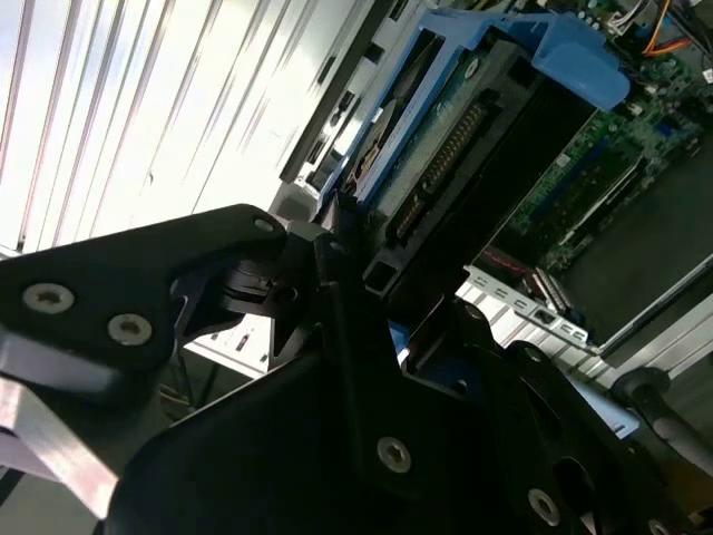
Comparing point (220, 242) and point (592, 378), the more distant object is point (592, 378).
The camera is separated from point (276, 377) by 7.6 centimetres.
Measured in 3D, the distance from the disk @ (468, 124) to point (276, 377) is 7.7 centimetres.
